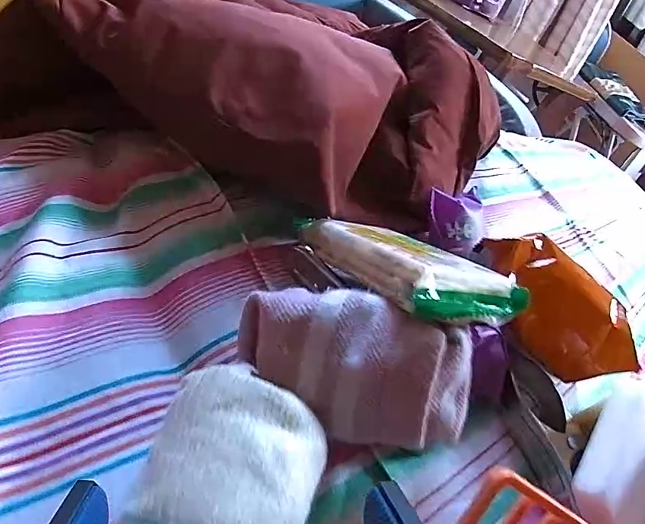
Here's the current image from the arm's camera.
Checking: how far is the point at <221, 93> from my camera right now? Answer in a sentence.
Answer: Relative to the camera, the point at <221, 93> sits at a depth of 0.230 metres.
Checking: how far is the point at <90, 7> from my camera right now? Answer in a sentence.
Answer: Relative to the camera, the point at <90, 7> sits at a depth of 0.232 metres.
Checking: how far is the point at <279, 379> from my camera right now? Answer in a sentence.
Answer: Relative to the camera, the point at <279, 379> sits at a depth of 0.164 metres.
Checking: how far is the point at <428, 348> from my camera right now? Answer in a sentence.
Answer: Relative to the camera, the point at <428, 348> sits at a depth of 0.155 metres.
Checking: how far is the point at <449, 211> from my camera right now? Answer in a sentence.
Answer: Relative to the camera, the point at <449, 211> sits at a depth of 0.273 metres.
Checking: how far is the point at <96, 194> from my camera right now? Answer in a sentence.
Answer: Relative to the camera, the point at <96, 194> sits at a depth of 0.231 metres.
